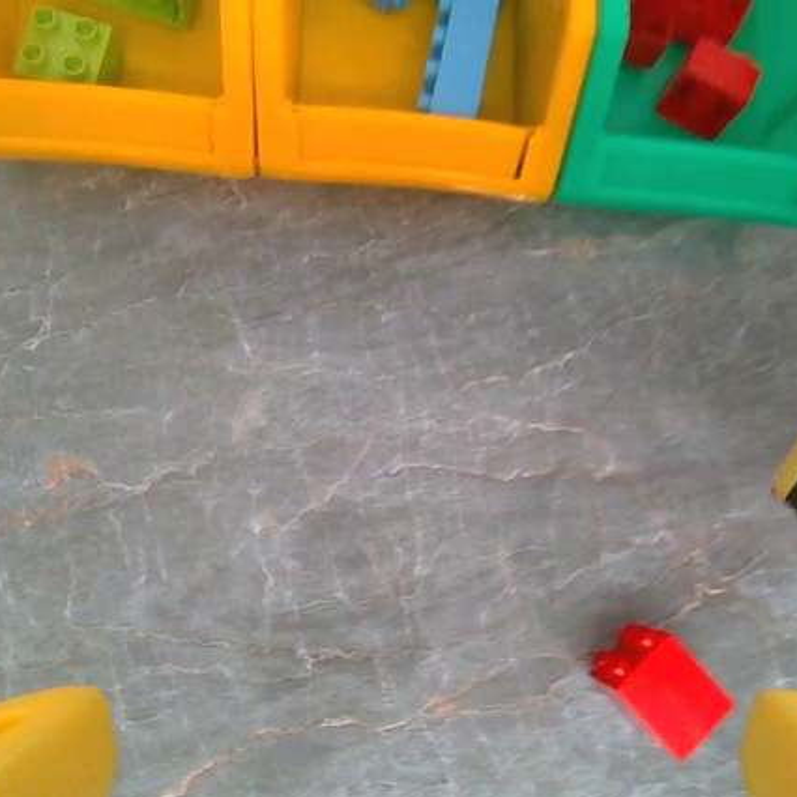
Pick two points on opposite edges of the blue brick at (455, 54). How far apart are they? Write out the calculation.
Physical span ≈ 2.5 cm
Opposite edges: (430, 49), (487, 61)
Span in the image = sqrt((487 - 430)^2 + (61 - 49)^2) = 58 px
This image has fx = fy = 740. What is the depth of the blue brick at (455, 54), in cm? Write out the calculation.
Distance = focal length * physical span / span in the image = 740 * 2.5 / 58 = 31.9 cm
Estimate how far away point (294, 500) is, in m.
0.31
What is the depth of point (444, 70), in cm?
29.9
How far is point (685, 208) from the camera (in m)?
0.31
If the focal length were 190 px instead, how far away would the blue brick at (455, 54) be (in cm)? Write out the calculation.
Distance = focal length * physical span / span in the image = 190 * 2.5 / 58 = 8.2 cm
